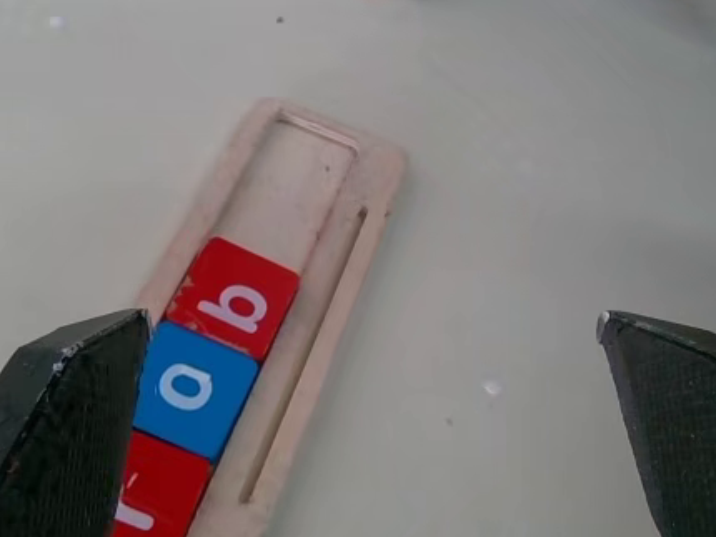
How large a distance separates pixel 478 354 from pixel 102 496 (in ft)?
0.49

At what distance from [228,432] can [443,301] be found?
0.08m

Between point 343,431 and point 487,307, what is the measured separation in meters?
0.07

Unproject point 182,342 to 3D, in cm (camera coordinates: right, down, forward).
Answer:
(-4.9, 2.1, 18.2)

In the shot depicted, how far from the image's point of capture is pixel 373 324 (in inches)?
8.20

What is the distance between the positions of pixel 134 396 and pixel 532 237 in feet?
0.58

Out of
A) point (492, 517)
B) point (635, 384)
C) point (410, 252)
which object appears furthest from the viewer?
point (410, 252)

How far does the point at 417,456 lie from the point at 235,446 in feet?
0.17

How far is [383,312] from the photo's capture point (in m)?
0.21

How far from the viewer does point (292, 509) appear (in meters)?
0.17

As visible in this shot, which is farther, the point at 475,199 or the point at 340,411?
the point at 475,199

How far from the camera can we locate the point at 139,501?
0.16 meters

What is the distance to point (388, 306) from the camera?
8.37 inches

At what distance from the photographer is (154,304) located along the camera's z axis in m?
0.19

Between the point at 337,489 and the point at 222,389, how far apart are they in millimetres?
42

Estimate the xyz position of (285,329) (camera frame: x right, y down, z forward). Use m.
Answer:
(-0.022, 0.018, 0.196)

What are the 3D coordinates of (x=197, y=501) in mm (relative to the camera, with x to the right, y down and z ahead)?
(-41, 60, 164)

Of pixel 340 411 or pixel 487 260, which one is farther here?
pixel 487 260

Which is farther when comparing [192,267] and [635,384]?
[192,267]

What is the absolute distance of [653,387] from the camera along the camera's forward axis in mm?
90

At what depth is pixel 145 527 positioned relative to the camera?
15.8 cm

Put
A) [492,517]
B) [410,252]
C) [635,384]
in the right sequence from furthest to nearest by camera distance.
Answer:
[410,252], [492,517], [635,384]

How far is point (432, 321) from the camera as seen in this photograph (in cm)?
21.4
